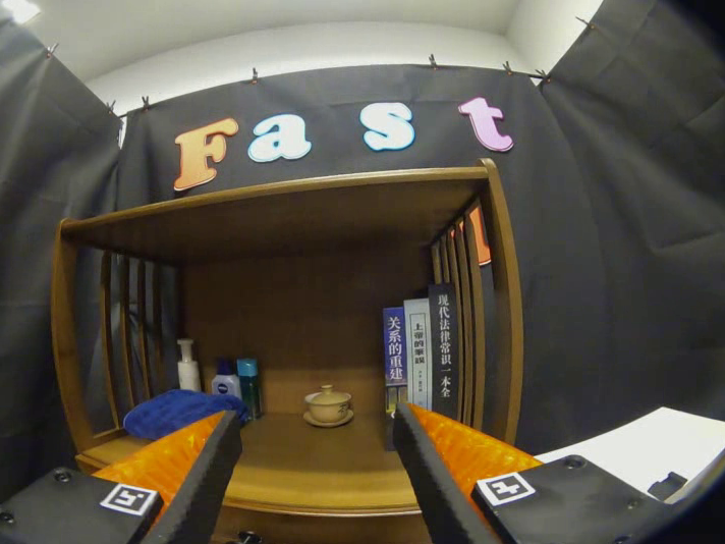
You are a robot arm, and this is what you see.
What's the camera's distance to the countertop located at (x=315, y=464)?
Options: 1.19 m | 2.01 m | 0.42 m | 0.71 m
0.42 m
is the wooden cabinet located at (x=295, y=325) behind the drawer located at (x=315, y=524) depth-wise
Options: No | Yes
Yes
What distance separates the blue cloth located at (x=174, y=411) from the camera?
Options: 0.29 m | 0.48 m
0.48 m
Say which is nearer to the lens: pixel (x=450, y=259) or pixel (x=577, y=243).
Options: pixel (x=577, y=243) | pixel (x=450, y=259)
pixel (x=450, y=259)
